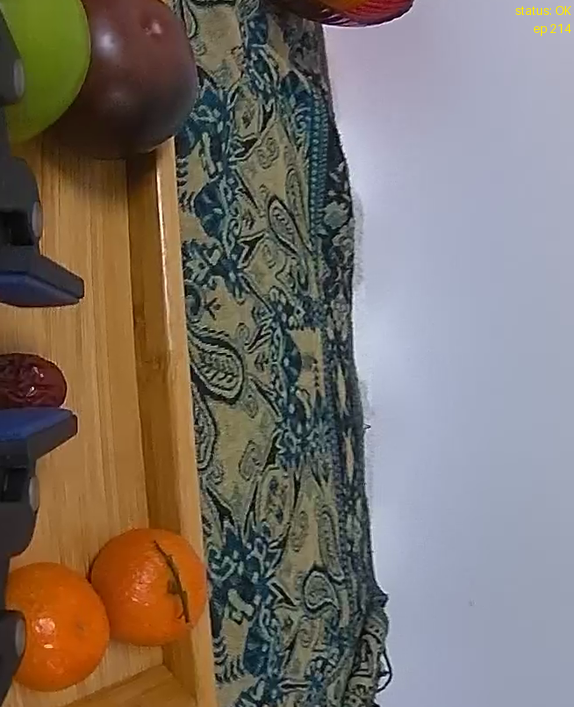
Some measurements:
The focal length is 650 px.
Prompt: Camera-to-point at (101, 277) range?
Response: 225 mm.

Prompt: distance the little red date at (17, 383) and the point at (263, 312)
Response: 197 mm.

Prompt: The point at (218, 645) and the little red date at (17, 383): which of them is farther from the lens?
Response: The point at (218, 645).

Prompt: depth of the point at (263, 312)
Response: 353 mm.

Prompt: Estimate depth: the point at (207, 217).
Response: 311 mm.

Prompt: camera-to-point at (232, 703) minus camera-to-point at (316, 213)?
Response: -167 mm.

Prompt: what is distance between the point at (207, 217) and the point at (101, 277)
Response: 99 mm.

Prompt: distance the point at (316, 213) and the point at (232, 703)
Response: 314 mm.

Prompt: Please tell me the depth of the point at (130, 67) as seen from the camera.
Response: 190 mm.

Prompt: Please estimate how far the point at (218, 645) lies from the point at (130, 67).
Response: 239 mm.

